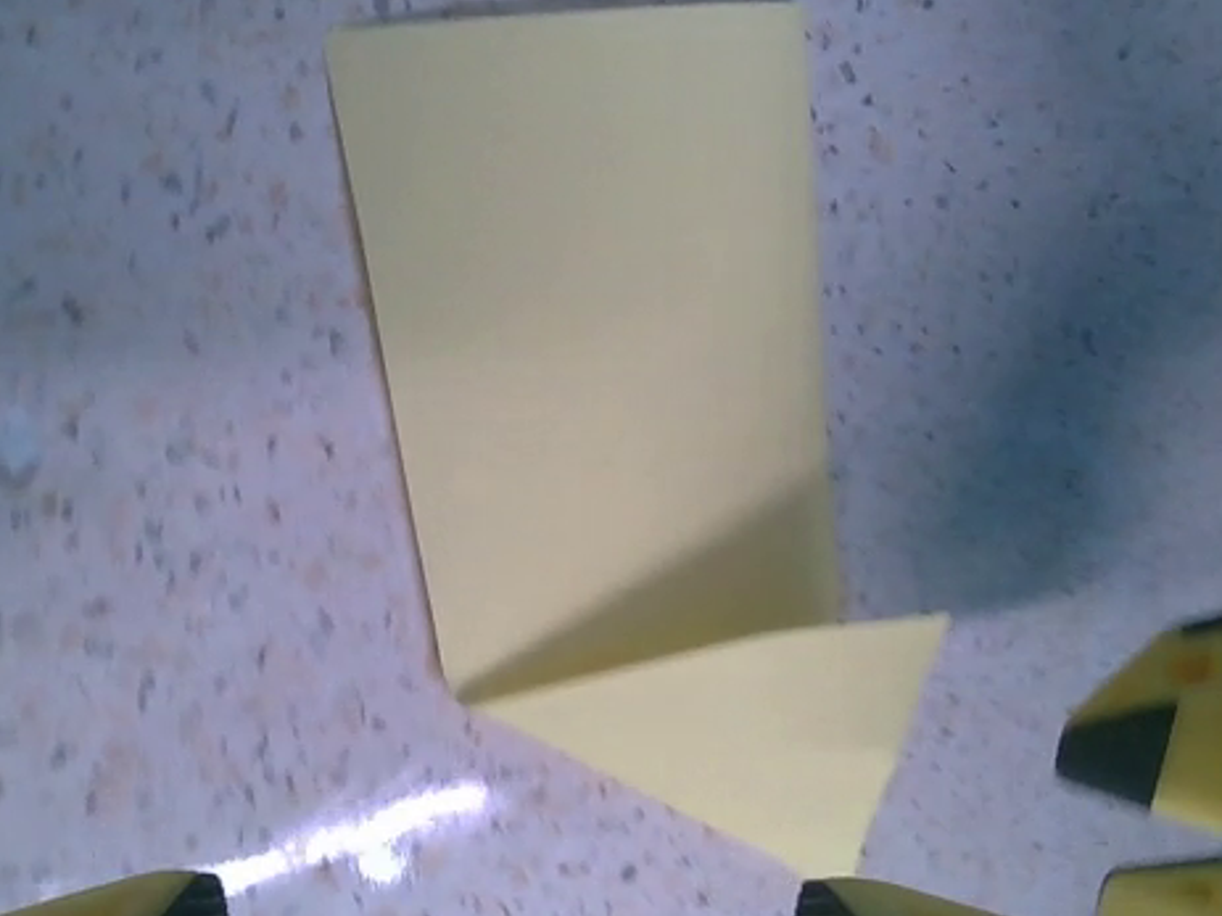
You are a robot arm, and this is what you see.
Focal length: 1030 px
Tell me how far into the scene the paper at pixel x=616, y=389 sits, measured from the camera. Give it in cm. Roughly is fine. 18cm.
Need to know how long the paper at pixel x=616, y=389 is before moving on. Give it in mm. 161mm.
